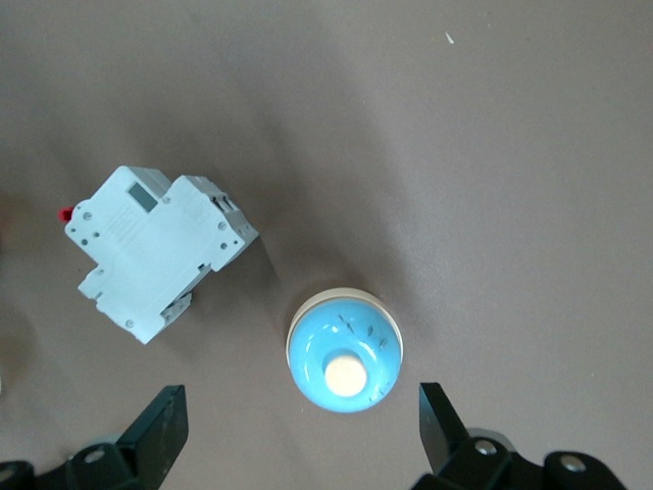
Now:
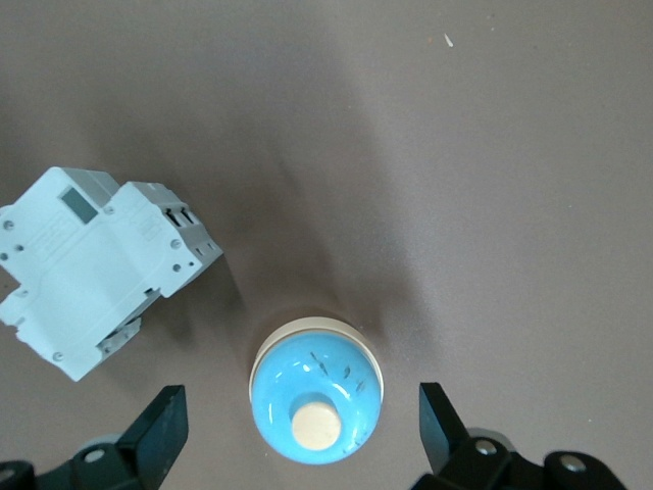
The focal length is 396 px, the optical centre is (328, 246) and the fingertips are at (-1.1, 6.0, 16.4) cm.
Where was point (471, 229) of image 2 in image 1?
[476, 205]
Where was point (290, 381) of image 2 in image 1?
[321, 340]
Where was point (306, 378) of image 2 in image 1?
[335, 337]
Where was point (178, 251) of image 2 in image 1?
[224, 232]
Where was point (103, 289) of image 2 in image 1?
[164, 266]
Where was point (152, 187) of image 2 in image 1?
[199, 179]
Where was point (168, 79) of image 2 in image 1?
[207, 87]
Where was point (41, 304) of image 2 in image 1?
[114, 280]
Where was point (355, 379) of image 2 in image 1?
[378, 336]
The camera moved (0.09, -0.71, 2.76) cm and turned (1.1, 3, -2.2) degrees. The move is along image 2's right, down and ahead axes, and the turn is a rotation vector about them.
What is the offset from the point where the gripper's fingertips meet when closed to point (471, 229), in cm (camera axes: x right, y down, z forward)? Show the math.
Same point in image 1: (476, 205)
Lens distortion: small
Corrected for the turn = (476, 205) rotated by (-1.1, -3, 2.2) degrees = (454, 219)
Parallax in x = 454 - 471 = -17 px
Pixels from centre = 454 - 328 = 126 px
Depth = (focal length * move right - pixels from centre * move ahead) / parallax = (396 * 0.09 - 126 * 2.76) / (-17) = (35.64 - 347.76) / (-17) = -312.12 / (-17) = 18.4 cm
Right of the camera = (x - centre x) * depth / focal length = (471 - 328) * 18.4 / 396 = 6.6 cm
Down from the camera = (y - centre y) * depth / focal length = (229 - 246) * 18.4 / 396 = -0.8 cm
From the fingertips = (right, down, depth) - fingertips = (6.6, -0.8, 18.4) - (-1.1, 6.0, 16.4) = (7.7, -6.8, 2.0) cm
Between the fingers? no
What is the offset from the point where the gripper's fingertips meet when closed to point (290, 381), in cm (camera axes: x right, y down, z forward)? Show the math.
Same point in image 1: (321, 340)
Lens distortion: small
Corrected for the turn = (321, 340) rotated by (-1.1, -3, 2.2) degrees = (296, 348)
Parallax in y = 348 - 381 = -33 px
Pixels from centre = 348 - 246 = 102 px
Depth = (focal length * move down - pixels from centre * move ahead) / parallax = (396 * (-0.71) - 102 * 2.76) / (-33) = (-281.16 - 281.52) / (-33) = -562.68 / (-33) = 17.1 cm
Right of the camera = (x - centre x) * depth / focal length = (290 - 328) * 17.1 / 396 = -1.6 cm
Down from the camera = (y - centre y) * depth / focal length = (381 - 246) * 17.1 / 396 = 5.8 cm
From the fingertips = (right, down, depth) - fingertips = (-1.6, 5.8, 17.1) - (-1.1, 6.0, 16.4) = (-0.5, -0.2, 0.7) cm
Between the fingers? maybe
